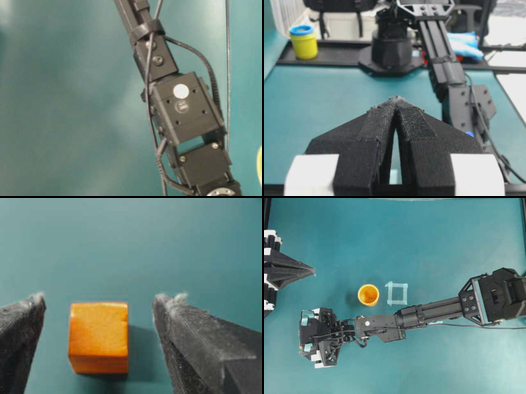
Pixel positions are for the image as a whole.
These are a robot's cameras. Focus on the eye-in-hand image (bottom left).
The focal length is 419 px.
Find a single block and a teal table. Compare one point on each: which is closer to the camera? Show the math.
Single block: at (98, 337), depth ≈ 15.9 cm
Teal table: at (107, 206), depth ≈ 22.7 cm
Comparison: 15.9 < 22.7
Answer: single block
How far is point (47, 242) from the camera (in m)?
0.218
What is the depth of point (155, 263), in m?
0.208
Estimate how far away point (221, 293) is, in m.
0.198
